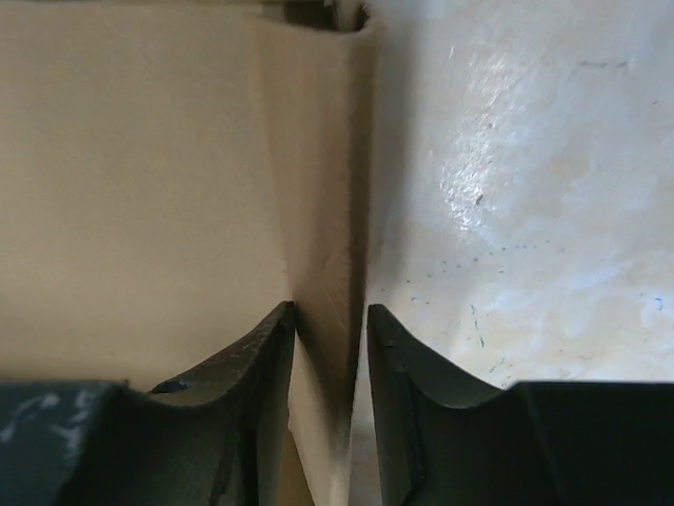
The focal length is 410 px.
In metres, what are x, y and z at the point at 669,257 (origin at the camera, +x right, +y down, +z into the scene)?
(0.116, 0.000, 0.142)

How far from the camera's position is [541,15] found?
10.6 cm

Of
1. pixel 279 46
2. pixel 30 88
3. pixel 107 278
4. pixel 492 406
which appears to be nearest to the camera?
pixel 492 406

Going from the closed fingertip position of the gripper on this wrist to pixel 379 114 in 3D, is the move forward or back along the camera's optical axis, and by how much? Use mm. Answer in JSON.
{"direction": "back", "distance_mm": 24}

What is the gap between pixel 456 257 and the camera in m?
0.15

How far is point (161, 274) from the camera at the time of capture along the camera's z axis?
0.553 feet

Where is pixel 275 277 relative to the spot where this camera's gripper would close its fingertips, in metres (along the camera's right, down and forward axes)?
(-0.020, -0.012, 0.011)

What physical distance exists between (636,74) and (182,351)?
200mm

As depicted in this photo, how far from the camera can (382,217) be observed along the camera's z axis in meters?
0.14

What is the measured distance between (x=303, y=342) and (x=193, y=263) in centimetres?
5.3

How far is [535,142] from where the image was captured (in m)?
0.12

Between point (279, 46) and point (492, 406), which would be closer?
point (492, 406)

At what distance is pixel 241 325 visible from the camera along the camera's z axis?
0.18m

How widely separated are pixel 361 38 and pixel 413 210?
60 millimetres

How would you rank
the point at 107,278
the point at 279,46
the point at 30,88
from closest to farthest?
1. the point at 279,46
2. the point at 30,88
3. the point at 107,278

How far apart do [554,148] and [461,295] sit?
0.06 metres

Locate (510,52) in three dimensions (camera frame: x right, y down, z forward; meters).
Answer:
(0.047, -0.056, 0.111)

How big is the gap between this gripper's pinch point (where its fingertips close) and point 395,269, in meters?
0.03

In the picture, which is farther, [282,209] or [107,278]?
[107,278]

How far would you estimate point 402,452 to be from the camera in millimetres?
65

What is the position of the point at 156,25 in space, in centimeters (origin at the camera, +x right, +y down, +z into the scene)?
(-5.1, -6.5, 11.5)

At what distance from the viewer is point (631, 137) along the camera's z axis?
12.1 centimetres

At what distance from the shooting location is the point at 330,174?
0.378 feet

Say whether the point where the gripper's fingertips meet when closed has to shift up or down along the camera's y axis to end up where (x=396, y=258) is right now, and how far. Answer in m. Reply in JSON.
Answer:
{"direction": "up", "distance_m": 0.019}

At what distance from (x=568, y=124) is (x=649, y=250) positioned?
58 millimetres

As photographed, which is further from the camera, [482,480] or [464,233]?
[464,233]

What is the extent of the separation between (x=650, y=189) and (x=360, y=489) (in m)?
0.22
